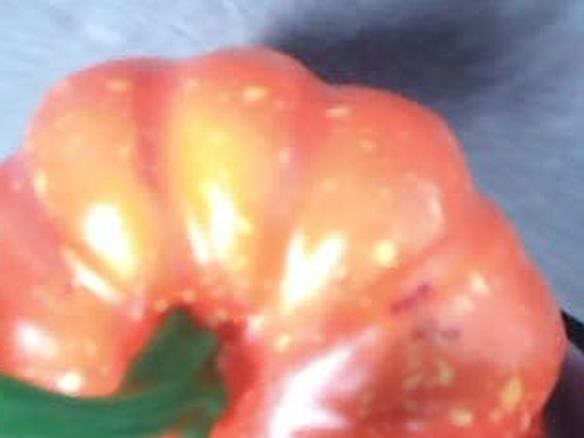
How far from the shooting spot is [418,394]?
0.088m

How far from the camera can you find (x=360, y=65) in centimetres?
16.9

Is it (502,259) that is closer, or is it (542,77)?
(502,259)

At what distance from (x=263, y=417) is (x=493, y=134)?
0.100m

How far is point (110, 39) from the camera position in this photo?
169 millimetres

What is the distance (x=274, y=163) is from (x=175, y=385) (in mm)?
24

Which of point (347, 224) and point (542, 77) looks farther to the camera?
point (542, 77)

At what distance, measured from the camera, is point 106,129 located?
3.59 inches

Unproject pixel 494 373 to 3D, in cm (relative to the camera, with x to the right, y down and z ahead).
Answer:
(2.0, 1.5, 8.9)

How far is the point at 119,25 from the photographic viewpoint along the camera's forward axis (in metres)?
0.168

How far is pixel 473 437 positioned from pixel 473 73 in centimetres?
9.6

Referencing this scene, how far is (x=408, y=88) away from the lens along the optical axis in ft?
0.558

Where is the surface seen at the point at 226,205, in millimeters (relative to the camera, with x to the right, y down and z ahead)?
(-7, -1, 87)

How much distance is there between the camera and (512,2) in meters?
0.167

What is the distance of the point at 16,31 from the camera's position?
0.556 feet

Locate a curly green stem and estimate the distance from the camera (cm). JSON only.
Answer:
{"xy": [94, 402], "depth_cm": 7.7}
